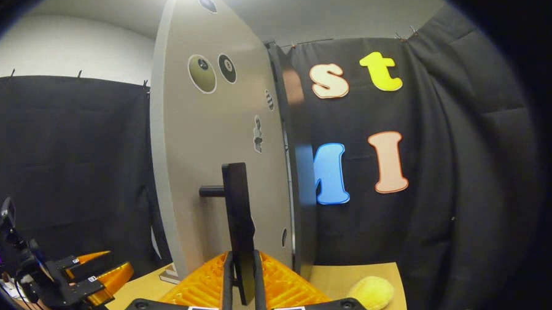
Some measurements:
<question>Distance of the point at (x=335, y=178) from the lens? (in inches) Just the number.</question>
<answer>33.3</answer>
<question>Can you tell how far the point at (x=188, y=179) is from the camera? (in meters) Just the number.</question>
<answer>0.120</answer>
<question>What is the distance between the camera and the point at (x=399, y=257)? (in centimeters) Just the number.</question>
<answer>71.3</answer>
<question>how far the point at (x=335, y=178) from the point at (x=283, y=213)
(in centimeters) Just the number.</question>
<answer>53.6</answer>
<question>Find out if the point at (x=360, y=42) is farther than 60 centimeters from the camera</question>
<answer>Yes.</answer>
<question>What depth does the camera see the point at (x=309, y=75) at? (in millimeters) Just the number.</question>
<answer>961</answer>
